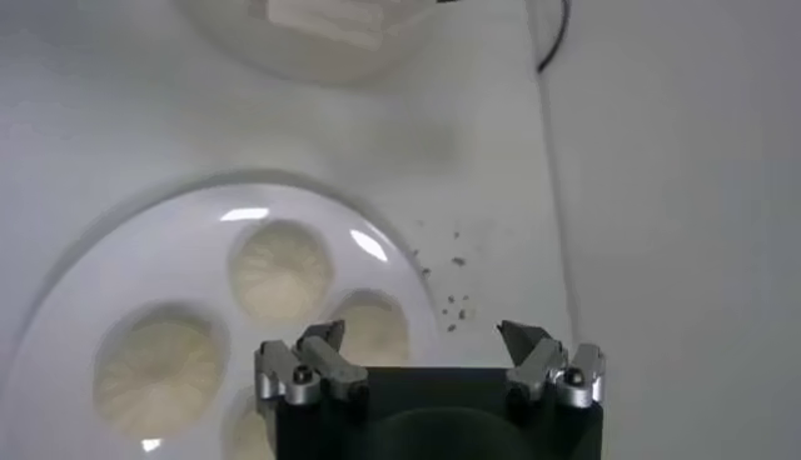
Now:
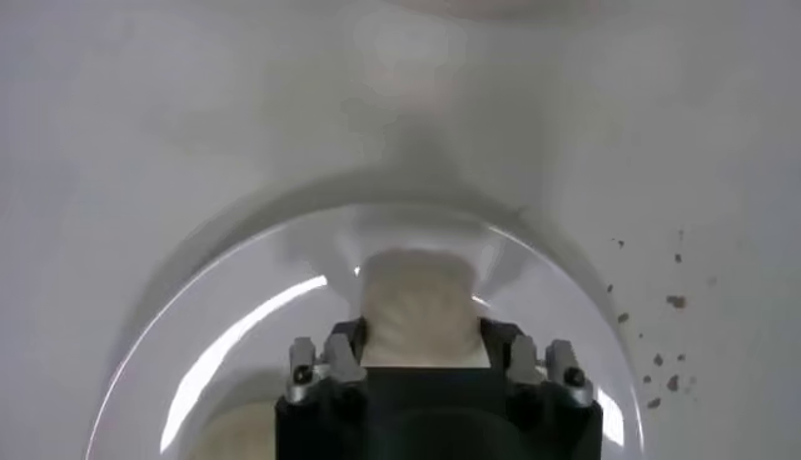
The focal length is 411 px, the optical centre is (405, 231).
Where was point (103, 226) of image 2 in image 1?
[39, 198]
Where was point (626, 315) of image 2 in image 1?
[428, 270]
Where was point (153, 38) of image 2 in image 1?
[95, 74]
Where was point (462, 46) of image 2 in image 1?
[314, 100]
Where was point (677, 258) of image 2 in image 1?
[457, 235]
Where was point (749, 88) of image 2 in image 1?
[486, 138]
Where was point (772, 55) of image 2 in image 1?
[496, 122]
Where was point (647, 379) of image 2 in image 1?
[445, 311]
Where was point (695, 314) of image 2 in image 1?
[473, 271]
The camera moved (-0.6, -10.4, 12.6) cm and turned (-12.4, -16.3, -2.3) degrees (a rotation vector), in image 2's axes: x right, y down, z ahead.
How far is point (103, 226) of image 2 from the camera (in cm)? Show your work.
In image 1: (39, 198)
Lens distortion: small
Corrected for the turn = (39, 198) rotated by (12.4, 16.3, 2.3) degrees = (203, 109)
Parallax in y = 109 − 226 = -117 px
Pixels from centre = 109 − 231 = -122 px
Depth = (focal length × move down − pixels from centre × move ahead) / parallax = (411 × (-10.4) − (-122) × 12.6) / (-117) = (-4274.4 − (-1537.2)) / (-117) = -2737.2 / (-117) = 23.4 cm
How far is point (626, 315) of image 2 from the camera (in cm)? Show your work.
In image 1: (428, 270)
Lens distortion: small
Corrected for the turn = (428, 270) rotated by (12.4, 16.3, 2.3) degrees = (551, 183)
Parallax in y = 183 − 315 = -132 px
Pixels from centre = 183 − 231 = -48 px
Depth = (focal length × move down − pixels from centre × move ahead) / parallax = (411 × (-10.4) − (-48) × 12.6) / (-132) = (-4274.4 − (-604.8)) / (-132) = -3669.6 / (-132) = 27.8 cm
